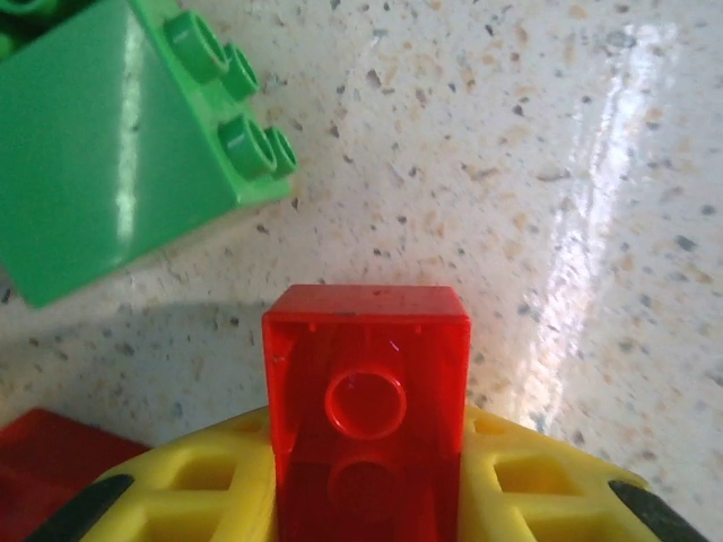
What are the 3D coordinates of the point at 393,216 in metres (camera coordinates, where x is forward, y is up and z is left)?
(0.091, 0.011, -0.007)

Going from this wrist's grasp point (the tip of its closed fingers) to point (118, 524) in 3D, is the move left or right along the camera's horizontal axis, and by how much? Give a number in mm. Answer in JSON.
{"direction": "left", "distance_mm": 30}

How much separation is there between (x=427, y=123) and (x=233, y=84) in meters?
0.037

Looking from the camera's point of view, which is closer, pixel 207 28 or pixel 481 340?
pixel 207 28

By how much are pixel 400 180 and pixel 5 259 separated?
68mm

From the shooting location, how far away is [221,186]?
6.1 centimetres

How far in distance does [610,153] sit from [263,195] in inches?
2.64

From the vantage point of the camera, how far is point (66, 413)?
0.107 meters

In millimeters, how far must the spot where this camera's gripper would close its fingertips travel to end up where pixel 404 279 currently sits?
33

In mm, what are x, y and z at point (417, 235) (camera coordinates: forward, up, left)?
(91, 7, -12)

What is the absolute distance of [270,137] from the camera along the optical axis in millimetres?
79

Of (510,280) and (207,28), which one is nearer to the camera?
(207,28)

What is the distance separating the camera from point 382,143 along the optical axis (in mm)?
88

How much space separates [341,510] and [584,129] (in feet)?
0.269

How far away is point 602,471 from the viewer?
0.209 ft

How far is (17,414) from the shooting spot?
108 millimetres

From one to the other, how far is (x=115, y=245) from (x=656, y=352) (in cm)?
10.5

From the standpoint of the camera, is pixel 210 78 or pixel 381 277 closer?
pixel 210 78

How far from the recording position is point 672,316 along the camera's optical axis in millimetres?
91

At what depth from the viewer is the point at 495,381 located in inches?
3.81

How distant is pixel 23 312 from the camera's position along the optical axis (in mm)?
102

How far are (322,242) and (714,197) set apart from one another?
7.8 centimetres

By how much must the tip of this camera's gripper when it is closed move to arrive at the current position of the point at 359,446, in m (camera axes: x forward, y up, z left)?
(-0.024, 0.007, 0.002)

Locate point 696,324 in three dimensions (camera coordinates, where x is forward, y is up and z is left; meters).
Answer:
(0.091, -0.011, -0.070)
